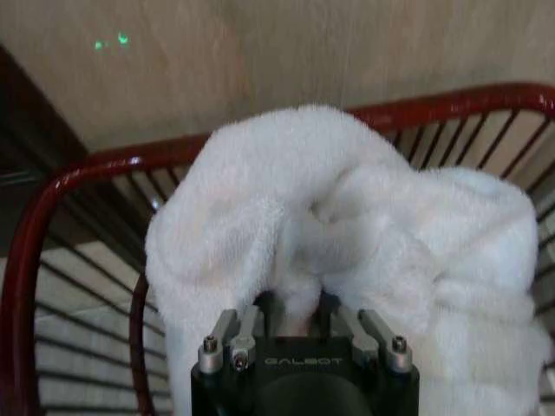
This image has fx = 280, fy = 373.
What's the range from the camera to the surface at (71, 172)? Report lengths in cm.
That's 22.6 cm.
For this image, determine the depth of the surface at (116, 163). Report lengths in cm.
It's about 22.8 cm away.
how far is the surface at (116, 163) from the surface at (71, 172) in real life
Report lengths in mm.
That's roughly 36 mm.
